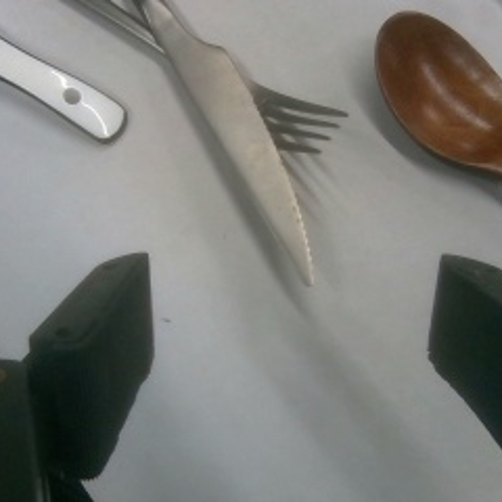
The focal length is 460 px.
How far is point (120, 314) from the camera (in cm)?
8.0
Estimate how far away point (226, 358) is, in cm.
16.2
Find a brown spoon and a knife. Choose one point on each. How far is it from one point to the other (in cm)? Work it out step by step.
Brown spoon: pixel (446, 95), depth ≈ 16.1 cm
Knife: pixel (206, 67), depth ≈ 17.2 cm
Offset across the image ≈ 8.8 cm
Depth offset = 17.2 − 16.1 = 1.1 cm
Total distance = √(offset across the image² + depth offset²) = √(8.8² + 1.1²) = 8.9 cm
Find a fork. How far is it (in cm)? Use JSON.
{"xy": [279, 107], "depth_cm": 18.0}
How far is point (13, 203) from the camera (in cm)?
17.4
